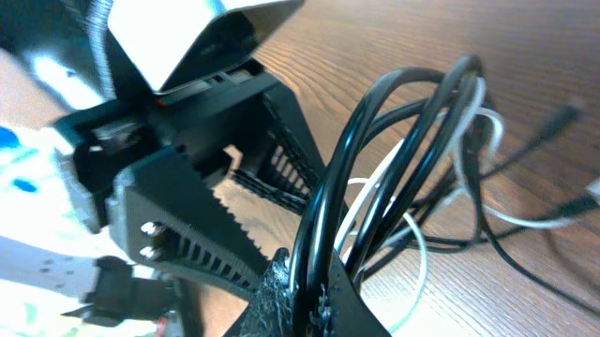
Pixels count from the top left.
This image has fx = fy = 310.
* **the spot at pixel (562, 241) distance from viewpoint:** 0.21 metres
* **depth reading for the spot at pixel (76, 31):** 0.13 metres
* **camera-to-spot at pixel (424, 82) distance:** 0.34 metres
